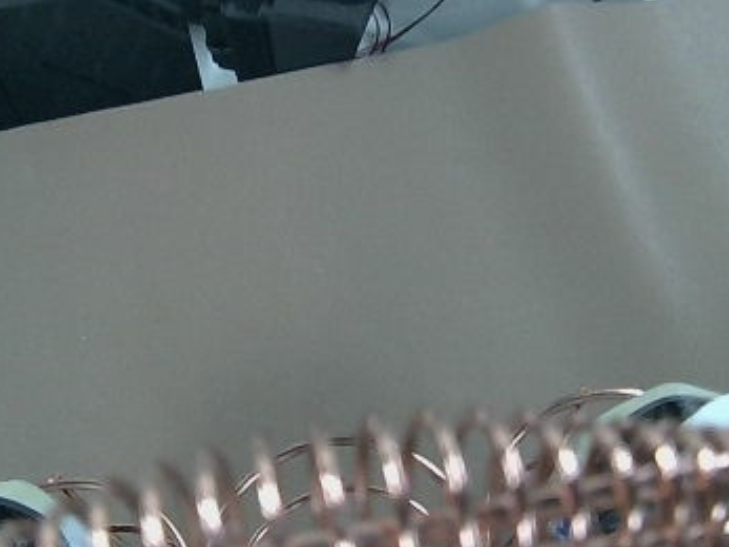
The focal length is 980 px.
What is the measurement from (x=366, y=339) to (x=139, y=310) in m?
0.108

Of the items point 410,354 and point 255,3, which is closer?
point 410,354

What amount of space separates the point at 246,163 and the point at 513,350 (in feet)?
0.534

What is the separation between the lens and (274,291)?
459 millimetres

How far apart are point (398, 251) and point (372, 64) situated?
11.3 centimetres

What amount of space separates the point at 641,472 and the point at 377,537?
34 millimetres

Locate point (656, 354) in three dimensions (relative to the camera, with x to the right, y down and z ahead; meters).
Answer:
(0.129, 0.036, 0.441)

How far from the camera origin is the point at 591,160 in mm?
489

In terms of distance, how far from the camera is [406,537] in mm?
116

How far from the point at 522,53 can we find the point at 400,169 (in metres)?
0.095

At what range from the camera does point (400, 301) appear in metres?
0.455

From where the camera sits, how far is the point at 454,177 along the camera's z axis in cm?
48.6

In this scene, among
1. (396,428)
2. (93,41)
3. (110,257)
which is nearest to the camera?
(396,428)

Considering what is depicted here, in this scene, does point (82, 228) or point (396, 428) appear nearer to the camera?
point (396, 428)

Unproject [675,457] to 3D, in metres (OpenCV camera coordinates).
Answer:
(0.038, 0.023, 0.122)

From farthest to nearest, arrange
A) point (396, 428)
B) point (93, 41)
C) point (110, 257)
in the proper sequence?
point (93, 41)
point (110, 257)
point (396, 428)

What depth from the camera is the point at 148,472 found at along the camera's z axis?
419mm

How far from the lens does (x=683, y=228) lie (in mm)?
470

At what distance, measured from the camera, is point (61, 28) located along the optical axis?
508 mm

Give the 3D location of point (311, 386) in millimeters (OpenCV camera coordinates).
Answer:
(-24, 50, 436)

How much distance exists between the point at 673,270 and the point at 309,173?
0.586 ft

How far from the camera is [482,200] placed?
479 mm
